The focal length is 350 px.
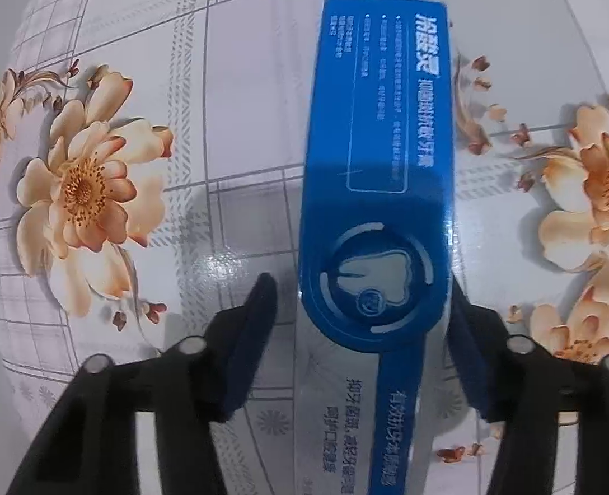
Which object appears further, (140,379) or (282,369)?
(282,369)

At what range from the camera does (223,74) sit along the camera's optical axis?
0.139 meters

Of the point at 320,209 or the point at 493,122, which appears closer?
the point at 320,209

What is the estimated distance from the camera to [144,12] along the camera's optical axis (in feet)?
0.484

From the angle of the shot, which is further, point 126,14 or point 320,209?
point 126,14

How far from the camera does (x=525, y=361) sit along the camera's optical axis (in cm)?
6.7

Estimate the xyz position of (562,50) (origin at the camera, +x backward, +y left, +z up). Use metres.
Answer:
(-0.111, -0.124, 0.093)

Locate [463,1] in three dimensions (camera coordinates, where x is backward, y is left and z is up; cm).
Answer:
(-11.9, -7.3, 11.6)

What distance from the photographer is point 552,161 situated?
0.377 feet

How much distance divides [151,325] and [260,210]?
0.244 feet

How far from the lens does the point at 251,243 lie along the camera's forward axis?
0.450 ft

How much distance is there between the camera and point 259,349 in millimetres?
99

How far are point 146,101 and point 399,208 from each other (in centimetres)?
13.2

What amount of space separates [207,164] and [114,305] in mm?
82

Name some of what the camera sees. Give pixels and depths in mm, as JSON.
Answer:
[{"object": "floral table", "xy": [496, 7], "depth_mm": 116}, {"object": "blue toothpaste box", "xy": [378, 153], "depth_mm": 95}]

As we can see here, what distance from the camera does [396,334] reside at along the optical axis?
9.4cm

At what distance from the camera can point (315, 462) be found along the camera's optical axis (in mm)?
99

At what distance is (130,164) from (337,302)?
0.386 ft
